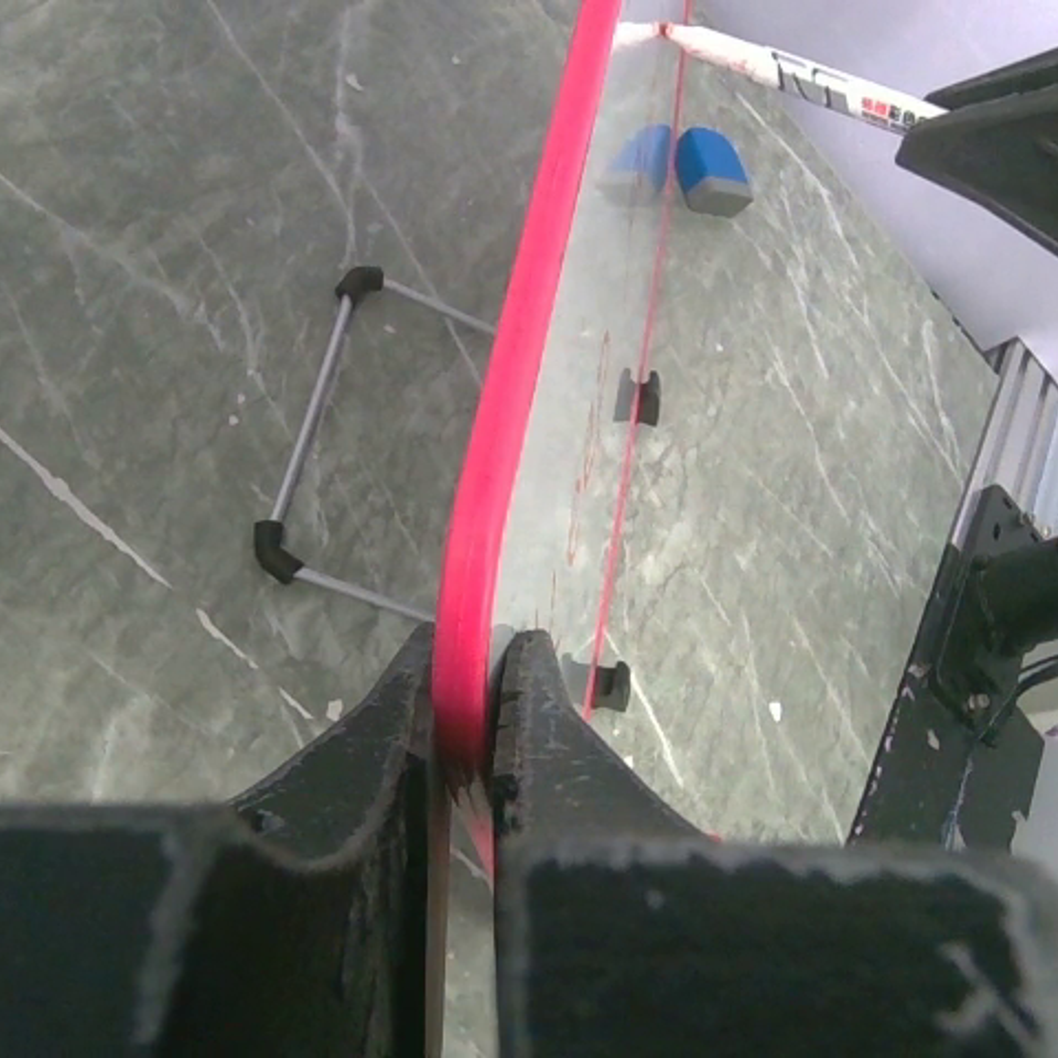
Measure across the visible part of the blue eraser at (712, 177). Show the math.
Real size ≈ 5.7 cm
Edge pixels: (699, 126), (722, 215)
Apparent size = √((722 − 699)² + (215 − 126)²) = 92 px
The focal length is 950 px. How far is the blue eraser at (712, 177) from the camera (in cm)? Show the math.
Distance = focal length × real size ÷ apparent size = 950 × 5.7 ÷ 92 = 58.9 cm
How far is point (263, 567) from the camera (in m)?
0.359
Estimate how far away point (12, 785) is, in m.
0.290
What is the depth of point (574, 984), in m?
0.031
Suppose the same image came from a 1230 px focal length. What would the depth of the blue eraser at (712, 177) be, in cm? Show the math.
Distance = focal length × real size ÷ apparent size = 1230 × 5.7 ÷ 92 = 76.2 cm
